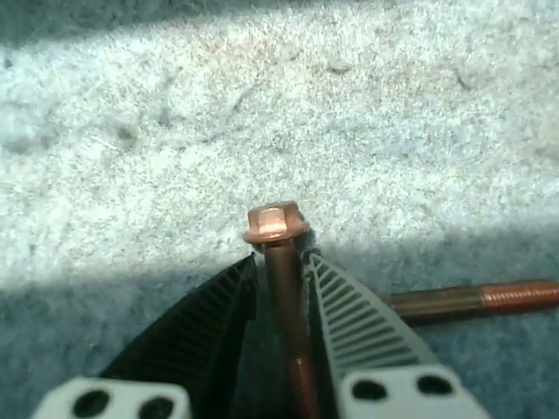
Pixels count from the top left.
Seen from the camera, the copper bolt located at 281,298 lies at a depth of 118 millimeters.
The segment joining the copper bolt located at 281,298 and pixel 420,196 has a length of 57 millimeters.
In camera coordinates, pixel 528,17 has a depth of 133 millimeters.
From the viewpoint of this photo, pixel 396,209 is 130 millimeters away.
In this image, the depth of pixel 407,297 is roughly 122 millimeters.
